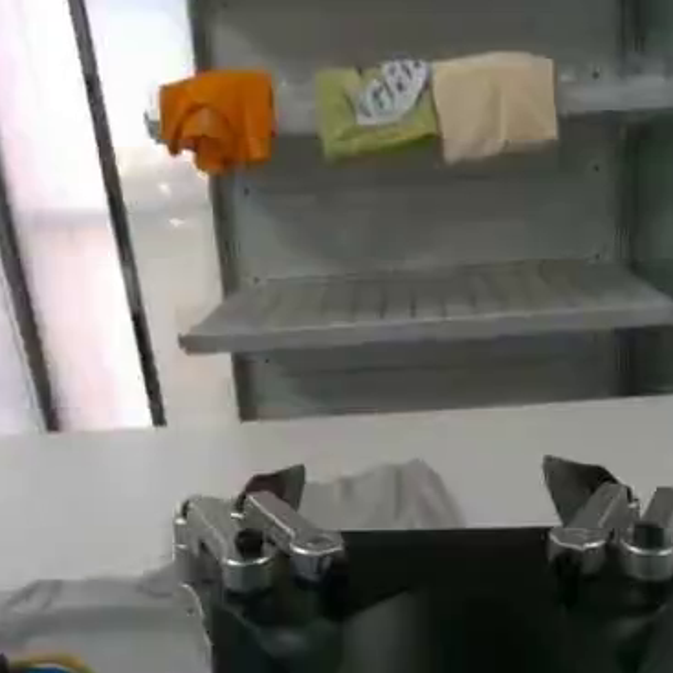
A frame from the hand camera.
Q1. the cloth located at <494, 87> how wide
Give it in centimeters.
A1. 18.8 centimeters

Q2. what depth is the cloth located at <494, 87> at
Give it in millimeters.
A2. 966 millimeters

